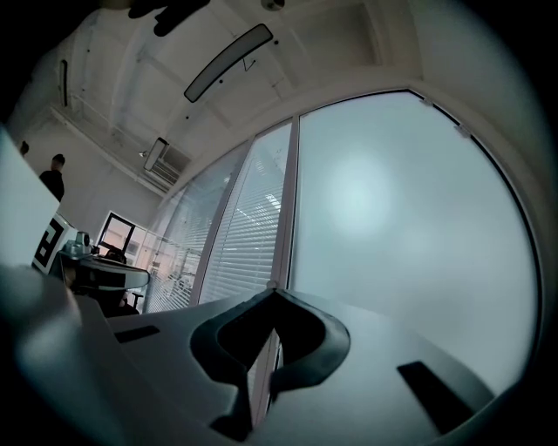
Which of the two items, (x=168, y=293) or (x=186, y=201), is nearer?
(x=168, y=293)

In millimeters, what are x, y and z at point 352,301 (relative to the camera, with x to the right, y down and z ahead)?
(181, 191, 270)

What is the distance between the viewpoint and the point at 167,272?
33.30 inches

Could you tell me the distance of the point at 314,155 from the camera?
1.869 ft

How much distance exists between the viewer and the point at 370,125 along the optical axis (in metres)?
0.478

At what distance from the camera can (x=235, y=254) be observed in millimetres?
536

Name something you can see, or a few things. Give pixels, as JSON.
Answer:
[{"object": "frosted pane", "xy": [411, 227]}, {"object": "person", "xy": [54, 173]}]

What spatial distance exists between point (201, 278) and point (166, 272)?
0.614m

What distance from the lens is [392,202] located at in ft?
1.033

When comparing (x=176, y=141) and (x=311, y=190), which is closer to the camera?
(x=311, y=190)

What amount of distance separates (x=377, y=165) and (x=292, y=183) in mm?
335

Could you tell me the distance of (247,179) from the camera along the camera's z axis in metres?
0.770

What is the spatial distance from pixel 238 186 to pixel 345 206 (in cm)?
62.7

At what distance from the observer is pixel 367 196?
366mm

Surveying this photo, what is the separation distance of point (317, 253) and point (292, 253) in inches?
3.18

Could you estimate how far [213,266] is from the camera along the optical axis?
22.66 inches

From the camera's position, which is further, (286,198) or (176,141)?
(176,141)

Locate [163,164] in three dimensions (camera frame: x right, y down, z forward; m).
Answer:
(-2.848, -1.477, 2.489)
